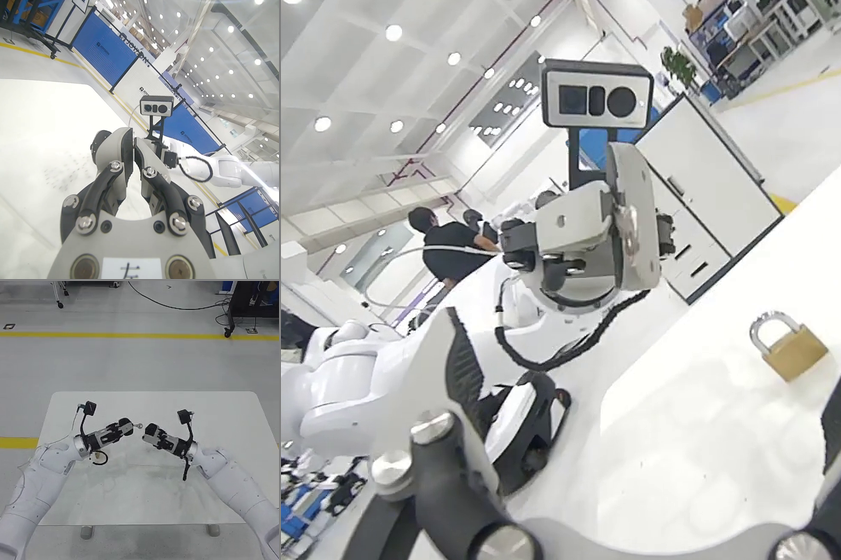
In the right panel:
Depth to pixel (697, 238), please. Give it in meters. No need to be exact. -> roughly 2.05 m
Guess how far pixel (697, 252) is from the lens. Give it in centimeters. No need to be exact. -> roughly 208 cm
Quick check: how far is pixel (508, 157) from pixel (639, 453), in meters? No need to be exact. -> roughly 6.18 m
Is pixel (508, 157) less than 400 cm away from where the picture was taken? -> no
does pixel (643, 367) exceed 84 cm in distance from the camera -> no
